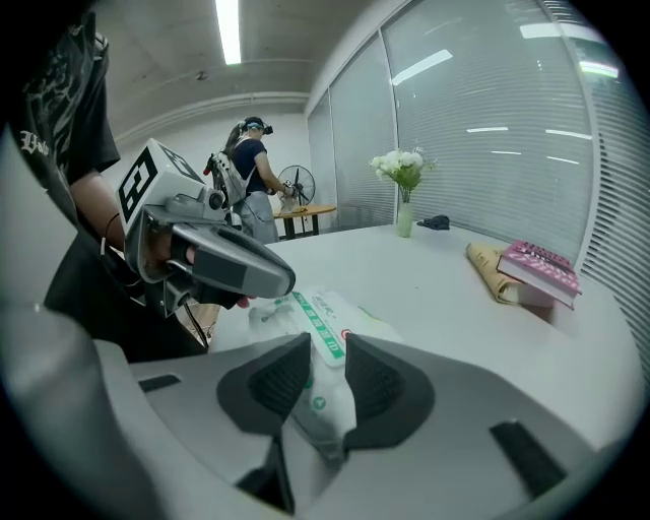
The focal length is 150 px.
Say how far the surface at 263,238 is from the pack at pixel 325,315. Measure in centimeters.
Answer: 114.6
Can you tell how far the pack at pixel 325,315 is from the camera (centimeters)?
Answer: 14.3
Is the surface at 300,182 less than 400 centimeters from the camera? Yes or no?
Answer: Yes
